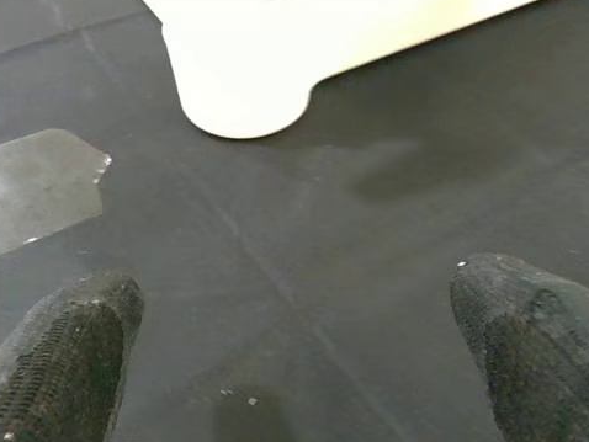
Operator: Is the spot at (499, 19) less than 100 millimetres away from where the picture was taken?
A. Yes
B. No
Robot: B
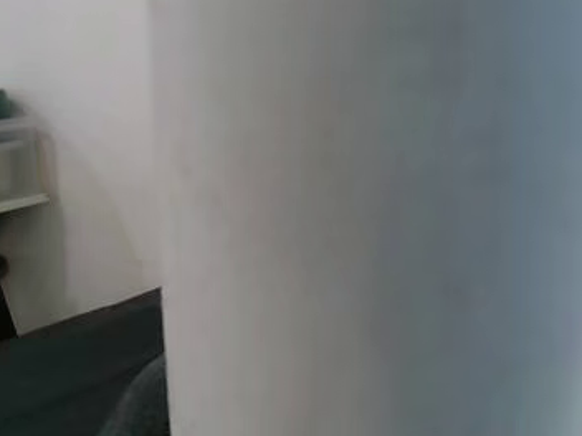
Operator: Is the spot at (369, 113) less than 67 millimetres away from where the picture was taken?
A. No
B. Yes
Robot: B
